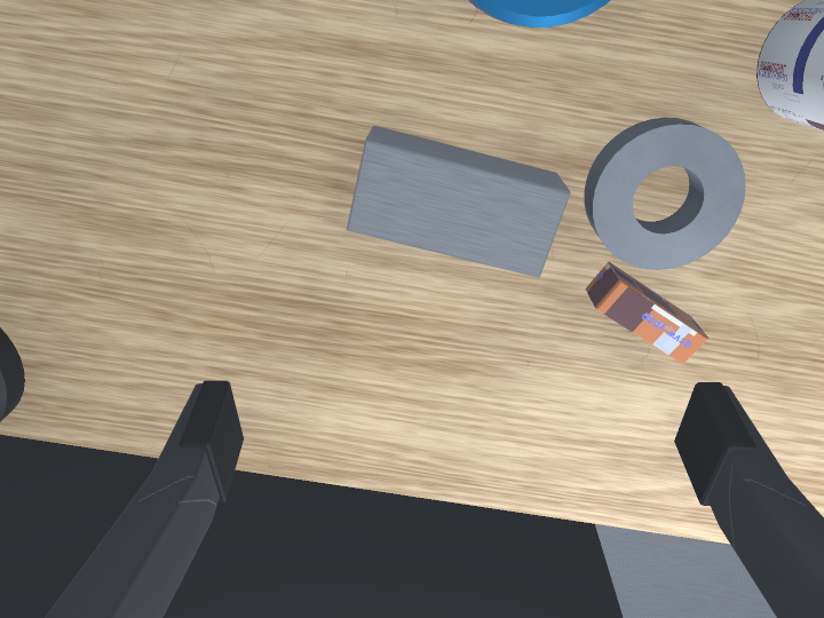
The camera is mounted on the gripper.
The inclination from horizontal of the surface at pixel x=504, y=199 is 0 deg.
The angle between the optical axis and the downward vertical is 26 deg.
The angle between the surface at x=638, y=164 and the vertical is 90 deg.
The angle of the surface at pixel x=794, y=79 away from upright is 0 deg.
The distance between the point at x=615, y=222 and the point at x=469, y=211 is 7.2 centimeters.
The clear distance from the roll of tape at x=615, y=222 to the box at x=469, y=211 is 1.5 centimeters.
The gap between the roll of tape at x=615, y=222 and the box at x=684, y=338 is 0.7 centimeters.
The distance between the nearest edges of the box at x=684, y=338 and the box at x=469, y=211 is 3.7 centimeters.
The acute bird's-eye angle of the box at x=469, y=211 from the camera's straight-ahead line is 81 deg.
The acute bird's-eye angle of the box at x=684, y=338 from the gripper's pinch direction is 33 deg.
